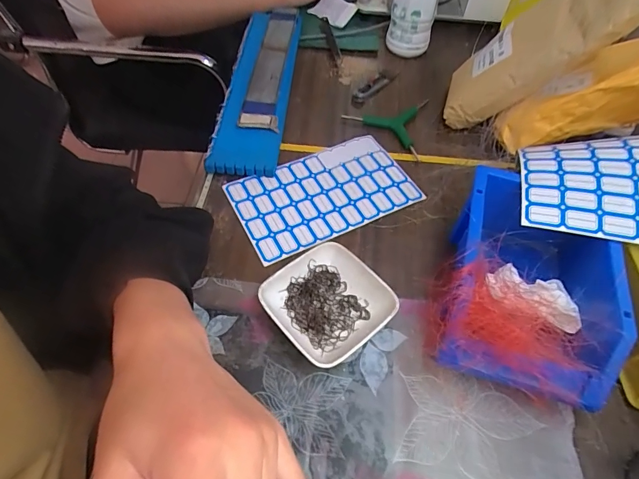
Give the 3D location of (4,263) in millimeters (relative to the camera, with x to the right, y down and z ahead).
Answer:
(-221, 17, 278)

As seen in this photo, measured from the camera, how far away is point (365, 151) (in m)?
0.489

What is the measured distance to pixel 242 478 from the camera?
0.159m

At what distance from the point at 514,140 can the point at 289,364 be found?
14.54 inches

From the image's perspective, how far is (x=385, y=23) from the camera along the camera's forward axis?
667mm

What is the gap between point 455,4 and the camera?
71.2 cm

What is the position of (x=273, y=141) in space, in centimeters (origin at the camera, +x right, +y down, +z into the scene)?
(-5.7, -12.0, 48.3)

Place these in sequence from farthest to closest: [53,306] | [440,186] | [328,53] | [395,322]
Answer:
1. [328,53]
2. [440,186]
3. [395,322]
4. [53,306]

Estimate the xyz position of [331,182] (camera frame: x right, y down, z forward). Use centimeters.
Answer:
(1.4, -6.6, 46.1)

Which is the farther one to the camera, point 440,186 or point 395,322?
point 440,186

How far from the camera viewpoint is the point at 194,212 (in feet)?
1.215

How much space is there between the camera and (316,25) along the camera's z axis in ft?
2.181

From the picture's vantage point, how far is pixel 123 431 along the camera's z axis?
0.170 m

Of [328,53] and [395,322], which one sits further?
[328,53]

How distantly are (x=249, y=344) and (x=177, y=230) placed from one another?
11.6 centimetres

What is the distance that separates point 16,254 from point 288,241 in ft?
0.733

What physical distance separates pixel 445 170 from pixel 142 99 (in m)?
0.687

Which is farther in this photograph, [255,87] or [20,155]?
[255,87]

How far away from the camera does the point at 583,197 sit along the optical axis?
13.31 inches

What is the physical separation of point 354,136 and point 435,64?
23.7 centimetres

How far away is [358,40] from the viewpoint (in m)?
0.660

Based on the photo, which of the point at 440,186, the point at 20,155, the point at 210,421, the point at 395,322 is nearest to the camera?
the point at 210,421

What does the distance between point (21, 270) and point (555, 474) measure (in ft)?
1.370
